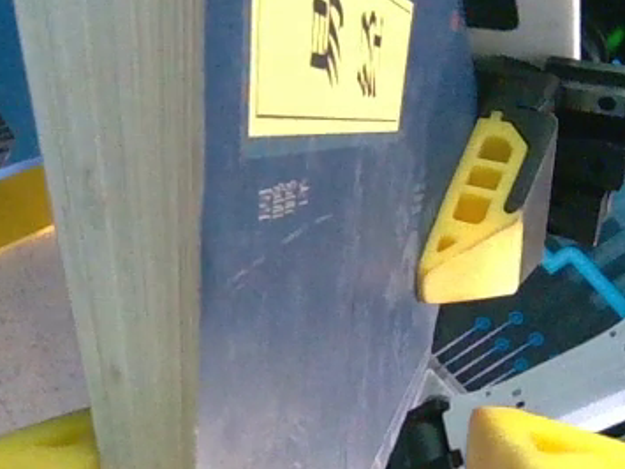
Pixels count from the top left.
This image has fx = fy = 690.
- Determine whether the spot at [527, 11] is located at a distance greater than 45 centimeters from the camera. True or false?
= False
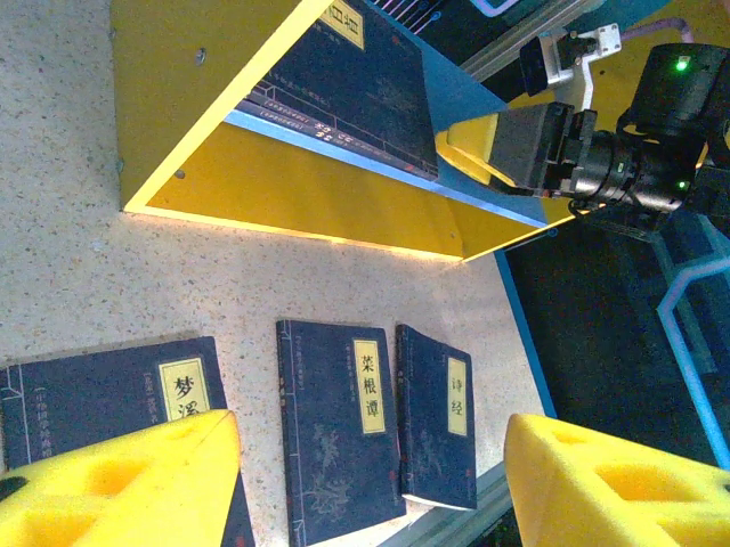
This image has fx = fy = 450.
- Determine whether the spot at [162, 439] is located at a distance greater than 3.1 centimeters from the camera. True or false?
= True
